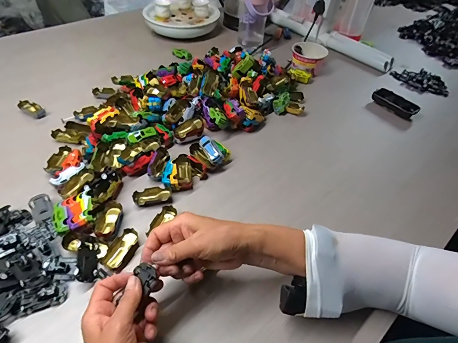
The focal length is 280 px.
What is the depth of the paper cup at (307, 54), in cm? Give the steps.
Opposite edges: (292, 54), (328, 54)
Actual size ≈ 10.3 cm
Size in pixels = 328 − 292 = 36 px
Depth = focal length × actual size / size in pixels = 280 × 10.3 / 36 = 80.1 cm
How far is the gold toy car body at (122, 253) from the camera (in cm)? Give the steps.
Opposite edges: (135, 230), (108, 269)
Actual size ≈ 7.2 cm
Size in pixels = √((135 − 108)² + (269 − 230)²) = 47 px
Depth = focal length × actual size / size in pixels = 280 × 7.2 / 47 = 42.9 cm
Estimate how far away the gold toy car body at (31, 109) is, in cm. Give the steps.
Opposite edges: (18, 102), (45, 115)
Actual size ≈ 6.9 cm
Size in pixels = √((45 − 18)² + (115 − 102)²) = 30 px
Depth = focal length × actual size / size in pixels = 280 × 6.9 / 30 = 64.4 cm
